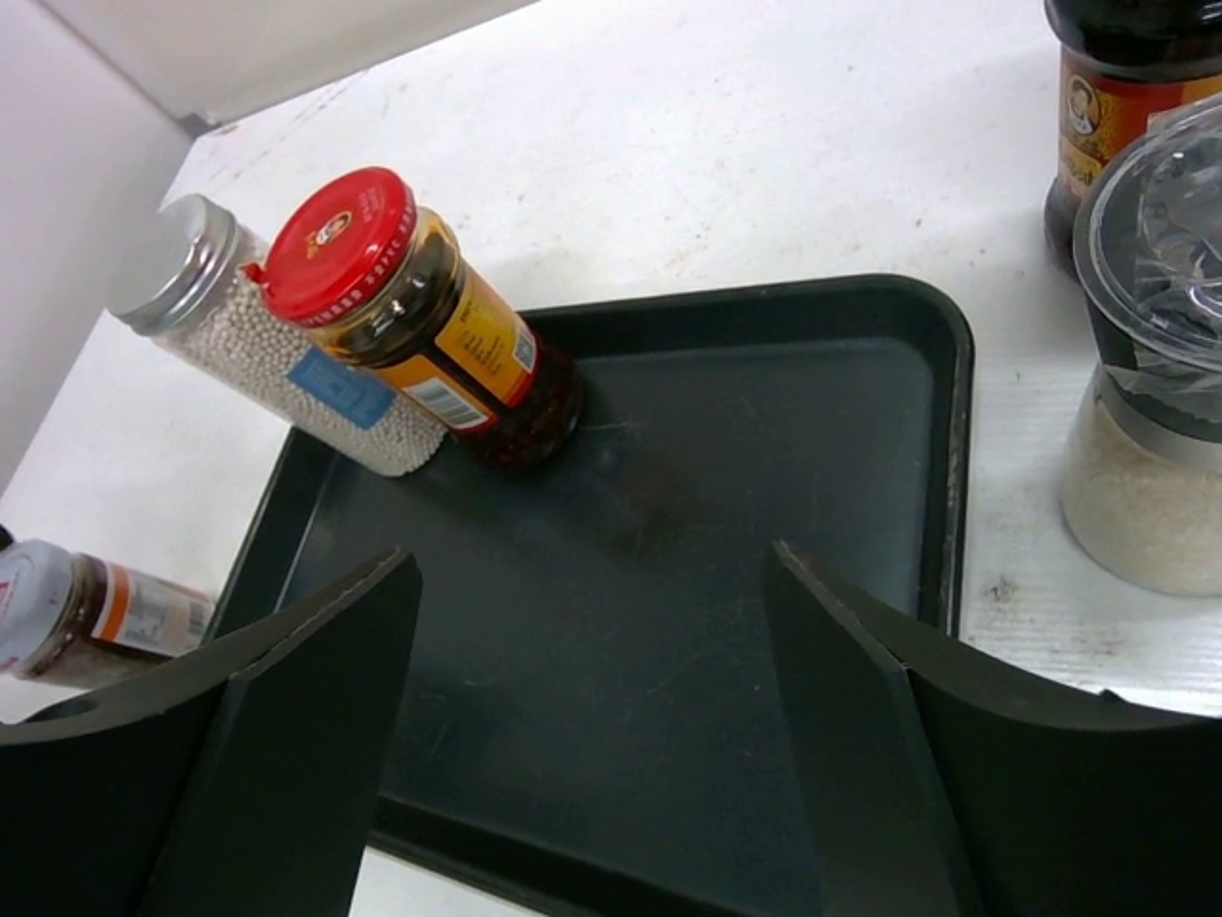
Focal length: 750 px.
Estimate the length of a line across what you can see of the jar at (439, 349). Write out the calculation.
Physical size ≈ 14.0 cm
Edges: (299, 208), (547, 457)
Size in the image = √((547 - 299)² + (457 - 208)²) = 351 px
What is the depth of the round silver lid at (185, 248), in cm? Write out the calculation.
Physical size ≈ 5.6 cm
Edges: (125, 321), (220, 207)
Size in the image = √((220 - 125)² + (321 - 207)²) = 148 px
Depth = focal length · physical size / size in the image = 750 · 5.6 / 148 = 28.4 cm
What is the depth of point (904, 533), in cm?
26.1
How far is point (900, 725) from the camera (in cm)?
7.9
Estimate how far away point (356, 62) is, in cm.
67.1
